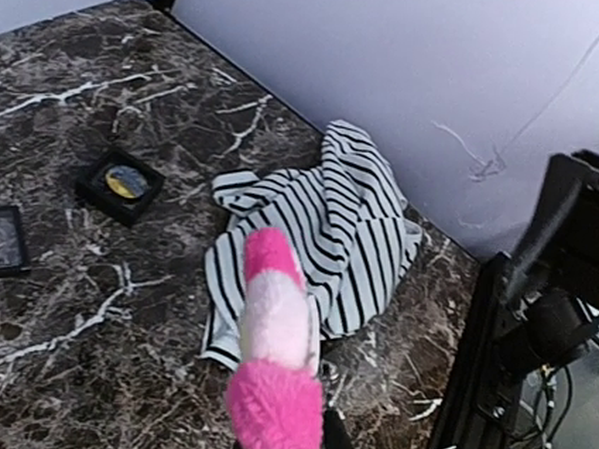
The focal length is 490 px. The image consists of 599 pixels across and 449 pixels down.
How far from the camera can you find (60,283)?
0.381 metres

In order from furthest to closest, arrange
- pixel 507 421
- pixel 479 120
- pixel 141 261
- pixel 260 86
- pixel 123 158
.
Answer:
pixel 260 86 → pixel 479 120 → pixel 507 421 → pixel 123 158 → pixel 141 261

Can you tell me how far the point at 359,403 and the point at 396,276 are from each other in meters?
0.142

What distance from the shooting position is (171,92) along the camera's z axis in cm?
60.1

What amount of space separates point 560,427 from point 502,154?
39.9 cm

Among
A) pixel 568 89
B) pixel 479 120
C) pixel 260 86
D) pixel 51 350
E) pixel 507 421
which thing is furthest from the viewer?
pixel 260 86

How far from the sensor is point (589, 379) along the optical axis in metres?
0.665

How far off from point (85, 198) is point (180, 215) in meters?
0.100

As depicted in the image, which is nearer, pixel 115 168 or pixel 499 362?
pixel 115 168

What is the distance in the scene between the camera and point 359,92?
715 mm

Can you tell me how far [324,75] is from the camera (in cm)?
72.7

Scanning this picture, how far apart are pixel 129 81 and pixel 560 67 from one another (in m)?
0.571

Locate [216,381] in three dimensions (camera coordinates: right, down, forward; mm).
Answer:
(-70, 137, 403)

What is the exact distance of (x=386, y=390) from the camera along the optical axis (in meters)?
0.483

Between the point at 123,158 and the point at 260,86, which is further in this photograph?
the point at 260,86

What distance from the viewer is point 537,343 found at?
519 millimetres

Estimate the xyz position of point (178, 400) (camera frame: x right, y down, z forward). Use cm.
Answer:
(-9.7, 14.7, 37.5)

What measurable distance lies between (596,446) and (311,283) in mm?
521

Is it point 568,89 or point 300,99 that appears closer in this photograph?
point 568,89

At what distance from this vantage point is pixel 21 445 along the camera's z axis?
28.8 centimetres

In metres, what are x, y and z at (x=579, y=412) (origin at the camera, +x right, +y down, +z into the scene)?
(0.416, 0.287, 0.605)

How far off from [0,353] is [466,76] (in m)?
0.639

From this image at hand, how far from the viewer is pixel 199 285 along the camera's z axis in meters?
0.454
